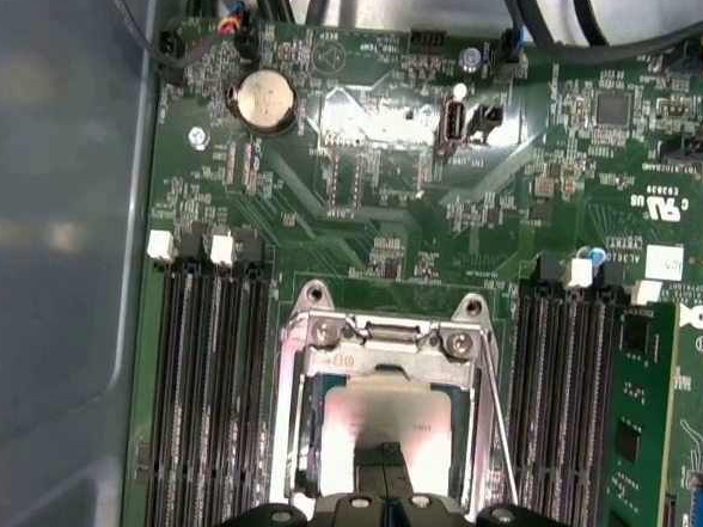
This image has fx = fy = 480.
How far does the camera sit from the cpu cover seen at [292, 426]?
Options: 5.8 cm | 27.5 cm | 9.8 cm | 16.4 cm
16.4 cm
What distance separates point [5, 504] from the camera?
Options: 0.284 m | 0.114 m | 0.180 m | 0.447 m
0.114 m
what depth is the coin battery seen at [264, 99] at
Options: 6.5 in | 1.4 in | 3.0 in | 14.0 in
6.5 in
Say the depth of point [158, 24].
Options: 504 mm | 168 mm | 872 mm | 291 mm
168 mm
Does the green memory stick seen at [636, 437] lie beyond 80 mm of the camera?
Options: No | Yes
Yes
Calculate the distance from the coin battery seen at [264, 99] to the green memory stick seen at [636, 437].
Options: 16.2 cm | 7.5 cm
16.2 cm
